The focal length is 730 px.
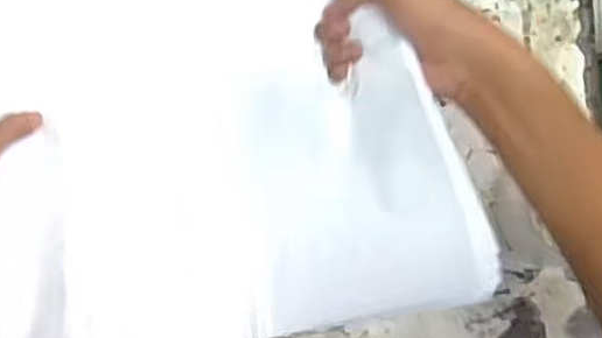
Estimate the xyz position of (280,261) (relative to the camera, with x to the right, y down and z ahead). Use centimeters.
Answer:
(-1.6, 6.2, 50.7)

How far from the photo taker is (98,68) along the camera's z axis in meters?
0.535

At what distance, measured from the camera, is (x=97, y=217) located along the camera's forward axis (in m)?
0.484

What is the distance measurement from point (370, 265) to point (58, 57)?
0.878ft

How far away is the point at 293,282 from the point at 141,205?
114 mm

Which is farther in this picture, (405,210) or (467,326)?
(467,326)

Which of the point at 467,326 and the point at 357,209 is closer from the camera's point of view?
the point at 357,209

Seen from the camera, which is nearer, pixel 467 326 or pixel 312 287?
pixel 312 287

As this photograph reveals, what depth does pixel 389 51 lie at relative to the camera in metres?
0.502

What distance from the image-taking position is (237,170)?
0.521 metres

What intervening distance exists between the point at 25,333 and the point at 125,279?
75 millimetres

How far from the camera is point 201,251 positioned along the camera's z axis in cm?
50.7

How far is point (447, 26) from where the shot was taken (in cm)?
49.0

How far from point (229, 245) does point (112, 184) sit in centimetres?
9.1

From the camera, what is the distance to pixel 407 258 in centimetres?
47.8

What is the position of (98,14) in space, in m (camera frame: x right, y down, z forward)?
(-0.159, -0.121, 0.553)

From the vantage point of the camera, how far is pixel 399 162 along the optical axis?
1.602 feet

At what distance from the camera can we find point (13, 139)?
1.634ft

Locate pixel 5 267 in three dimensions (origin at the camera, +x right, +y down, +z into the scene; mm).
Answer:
(-199, 68, 476)

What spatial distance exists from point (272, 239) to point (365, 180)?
0.075 metres

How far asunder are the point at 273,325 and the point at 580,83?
38.0cm
